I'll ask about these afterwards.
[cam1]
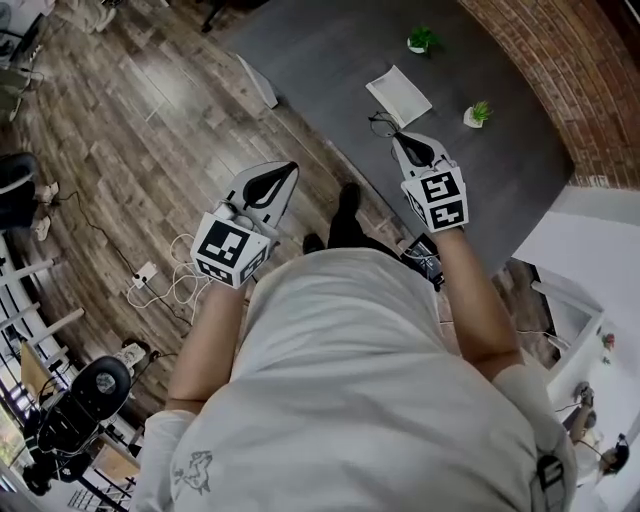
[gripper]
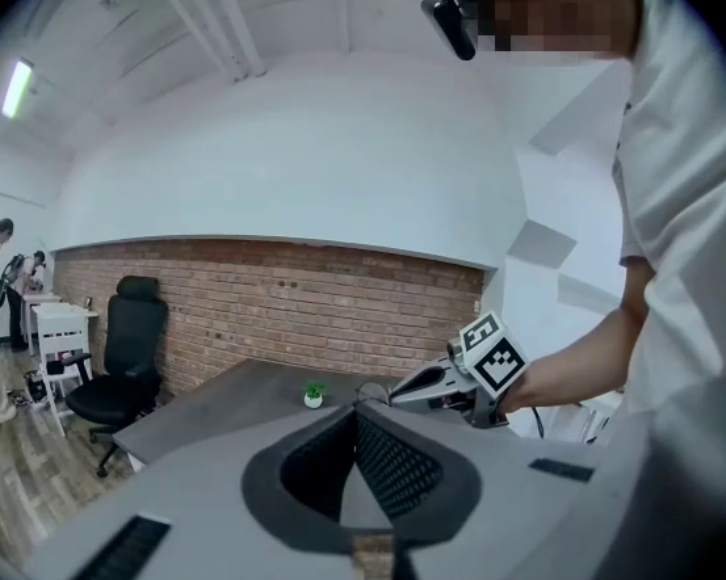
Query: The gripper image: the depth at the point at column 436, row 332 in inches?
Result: 41.5
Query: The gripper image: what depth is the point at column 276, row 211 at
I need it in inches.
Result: 36.2
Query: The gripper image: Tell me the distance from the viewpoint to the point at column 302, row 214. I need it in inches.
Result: 36.4
